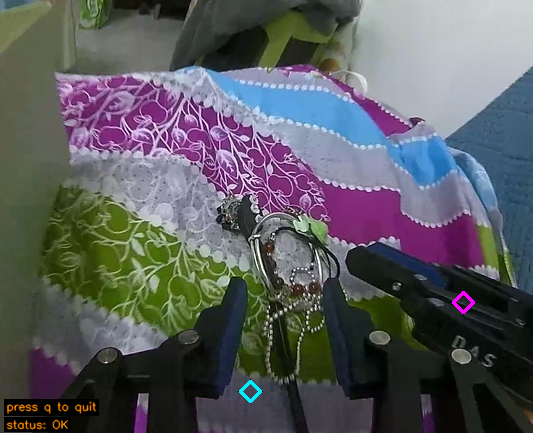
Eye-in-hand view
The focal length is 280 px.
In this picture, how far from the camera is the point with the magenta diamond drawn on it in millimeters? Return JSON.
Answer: {"value_mm": 98}
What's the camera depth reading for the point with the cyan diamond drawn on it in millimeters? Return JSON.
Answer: {"value_mm": 131}
